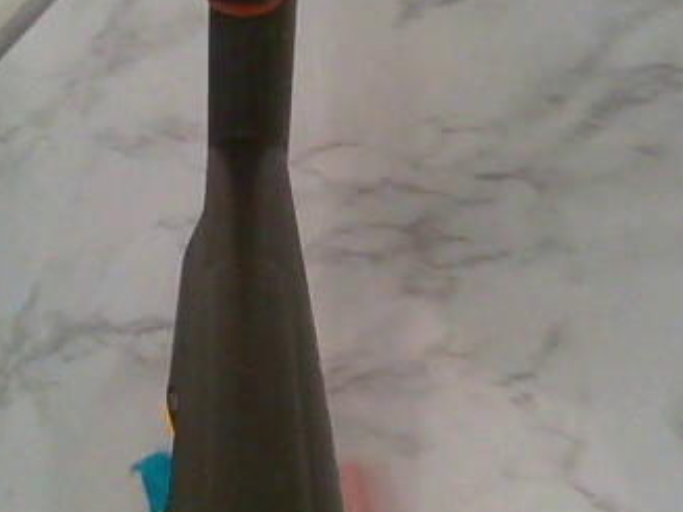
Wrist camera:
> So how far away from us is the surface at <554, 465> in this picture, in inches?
10.2 inches.
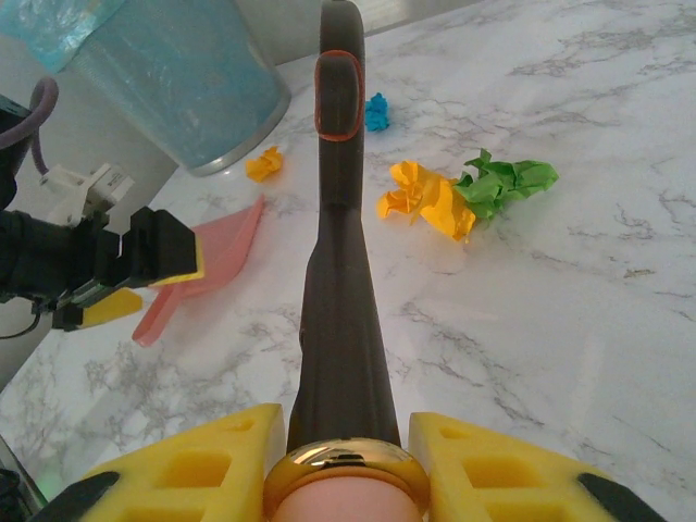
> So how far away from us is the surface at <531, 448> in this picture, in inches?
2.8 inches.
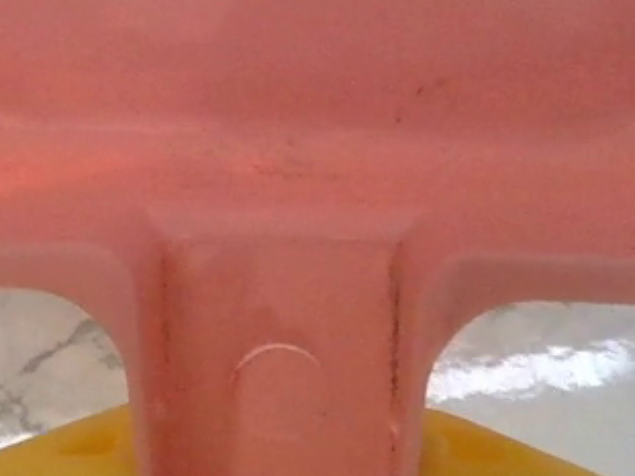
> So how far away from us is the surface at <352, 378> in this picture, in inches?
2.7 inches.
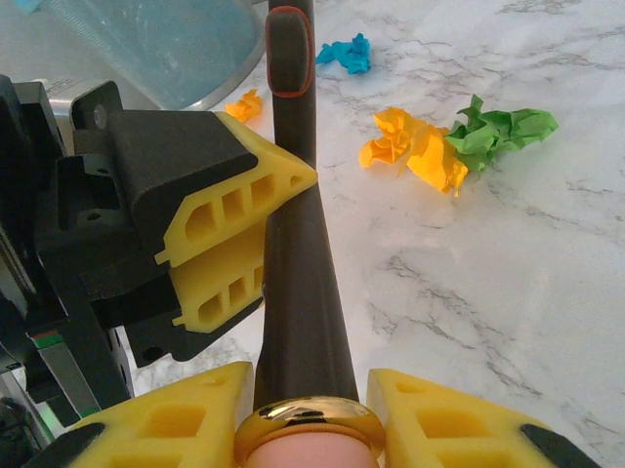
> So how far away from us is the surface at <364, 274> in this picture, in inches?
11.4 inches.
